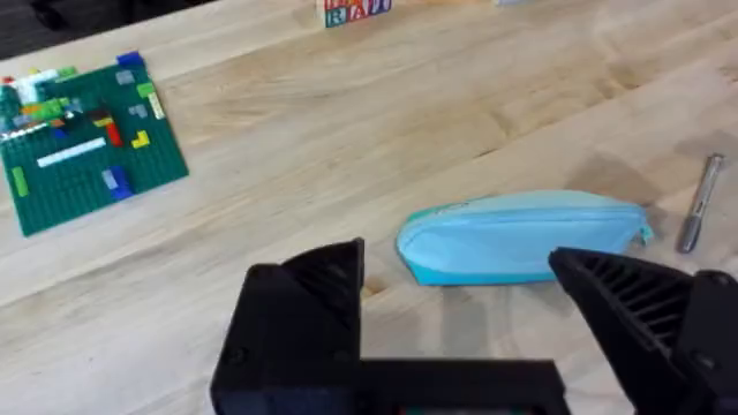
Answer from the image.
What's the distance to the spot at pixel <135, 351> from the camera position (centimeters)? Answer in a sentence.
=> The camera is separated from the spot at pixel <135, 351> by 37.9 cm.
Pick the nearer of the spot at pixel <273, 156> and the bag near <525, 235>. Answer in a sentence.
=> Between the spot at pixel <273, 156> and the bag near <525, 235>, the one closer to the camera is the bag near <525, 235>.
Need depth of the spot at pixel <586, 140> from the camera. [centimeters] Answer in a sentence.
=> The camera sees the spot at pixel <586, 140> at a depth of 49.9 cm.
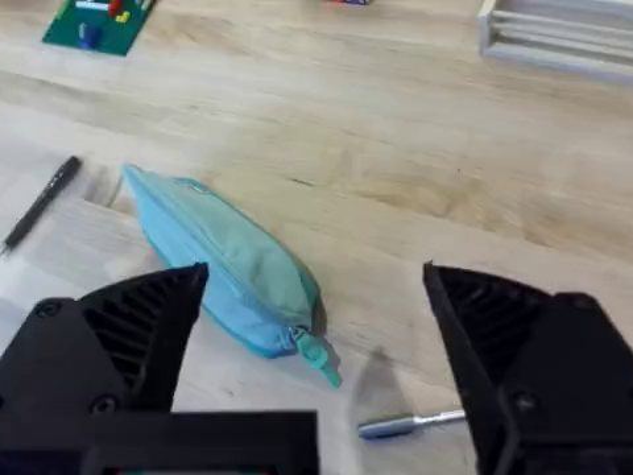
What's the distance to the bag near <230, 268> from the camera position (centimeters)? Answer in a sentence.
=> The camera is separated from the bag near <230, 268> by 36.9 cm.
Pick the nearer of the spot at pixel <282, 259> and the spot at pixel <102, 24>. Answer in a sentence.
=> Between the spot at pixel <282, 259> and the spot at pixel <102, 24>, the one closer to the camera is the spot at pixel <282, 259>.
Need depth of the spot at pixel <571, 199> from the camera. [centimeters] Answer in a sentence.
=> The camera sees the spot at pixel <571, 199> at a depth of 40.8 cm.
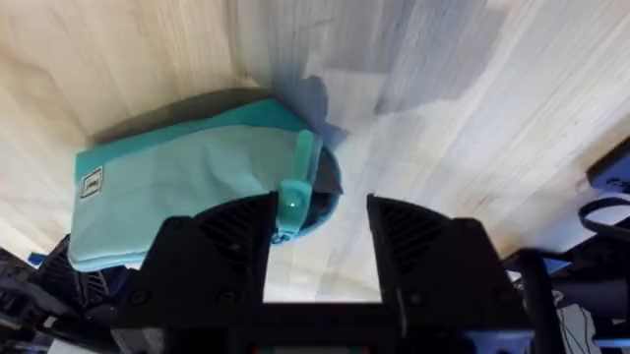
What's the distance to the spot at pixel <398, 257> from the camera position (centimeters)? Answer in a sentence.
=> The camera is separated from the spot at pixel <398, 257> by 13.2 cm.
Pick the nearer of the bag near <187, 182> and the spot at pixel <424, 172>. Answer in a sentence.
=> Between the bag near <187, 182> and the spot at pixel <424, 172>, the one closer to the camera is the bag near <187, 182>.
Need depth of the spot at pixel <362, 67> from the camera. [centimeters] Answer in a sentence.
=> The camera sees the spot at pixel <362, 67> at a depth of 20.9 cm.
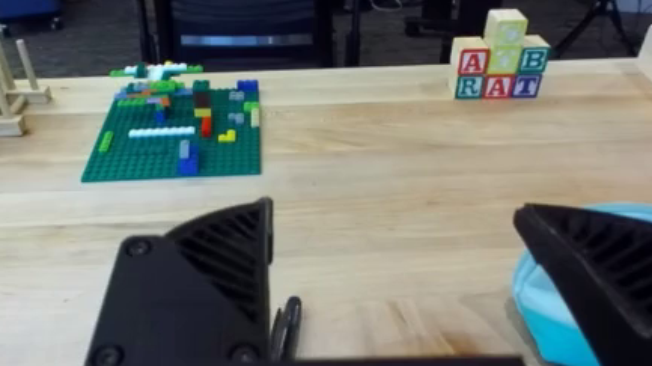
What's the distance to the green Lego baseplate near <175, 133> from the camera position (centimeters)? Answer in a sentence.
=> The camera is separated from the green Lego baseplate near <175, 133> by 51.7 cm.
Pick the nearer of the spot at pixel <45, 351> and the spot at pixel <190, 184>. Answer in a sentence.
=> Between the spot at pixel <45, 351> and the spot at pixel <190, 184>, the one closer to the camera is the spot at pixel <45, 351>.
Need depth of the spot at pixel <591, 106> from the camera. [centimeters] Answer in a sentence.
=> The camera sees the spot at pixel <591, 106> at a depth of 60.0 cm.
